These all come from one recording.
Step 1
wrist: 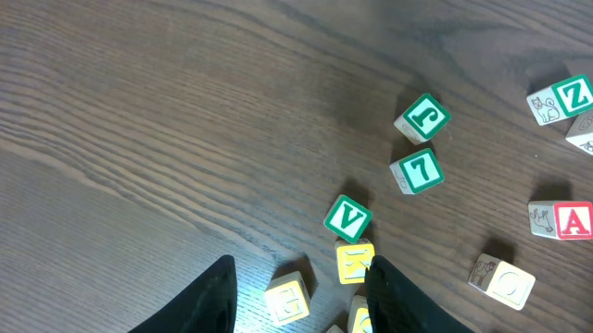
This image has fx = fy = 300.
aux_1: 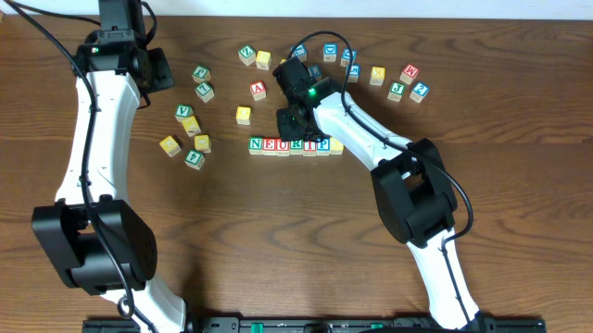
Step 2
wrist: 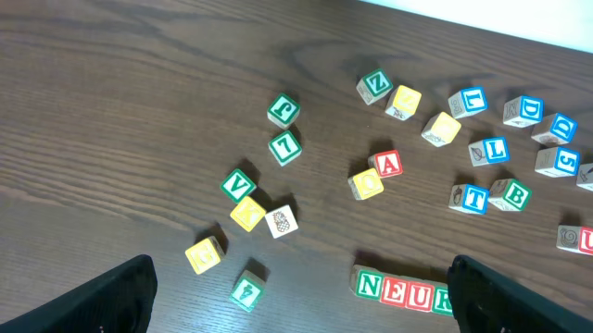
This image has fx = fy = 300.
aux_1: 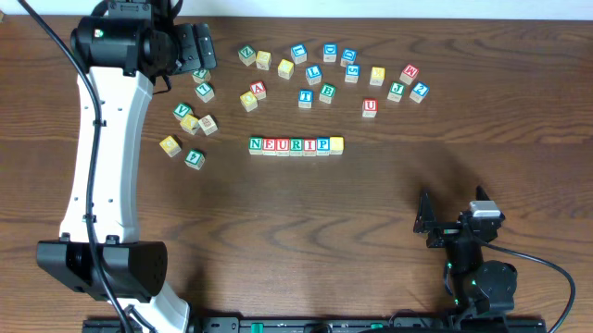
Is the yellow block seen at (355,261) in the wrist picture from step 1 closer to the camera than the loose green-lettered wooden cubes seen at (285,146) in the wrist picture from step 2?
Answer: Yes
